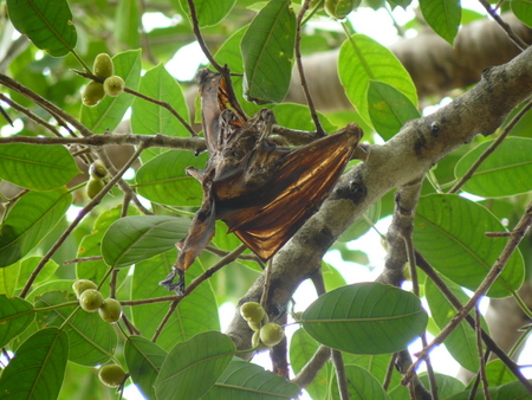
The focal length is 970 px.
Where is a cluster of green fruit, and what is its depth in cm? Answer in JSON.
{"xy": [105, 86], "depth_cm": 88.5}
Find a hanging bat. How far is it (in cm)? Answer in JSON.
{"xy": [257, 179], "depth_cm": 75.4}
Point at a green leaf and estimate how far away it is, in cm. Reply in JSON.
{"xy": [365, 318], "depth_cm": 85.2}
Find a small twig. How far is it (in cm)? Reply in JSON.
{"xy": [77, 221], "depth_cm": 85.2}
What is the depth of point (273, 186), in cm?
76.3
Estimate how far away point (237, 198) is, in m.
0.757
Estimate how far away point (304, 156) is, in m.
0.761
